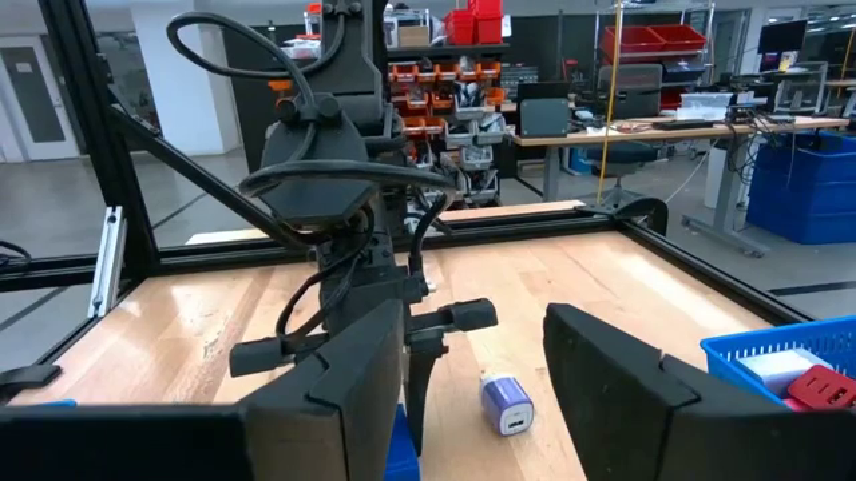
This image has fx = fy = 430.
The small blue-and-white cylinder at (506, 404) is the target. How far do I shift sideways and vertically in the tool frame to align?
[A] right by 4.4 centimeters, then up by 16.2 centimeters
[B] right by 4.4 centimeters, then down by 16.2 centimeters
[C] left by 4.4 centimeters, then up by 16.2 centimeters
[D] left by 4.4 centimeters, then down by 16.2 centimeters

[B]

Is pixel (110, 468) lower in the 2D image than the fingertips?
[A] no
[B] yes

[B]

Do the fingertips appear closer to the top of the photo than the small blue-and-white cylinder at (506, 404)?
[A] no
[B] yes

[B]

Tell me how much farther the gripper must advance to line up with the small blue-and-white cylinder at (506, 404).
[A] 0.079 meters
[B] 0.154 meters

[B]

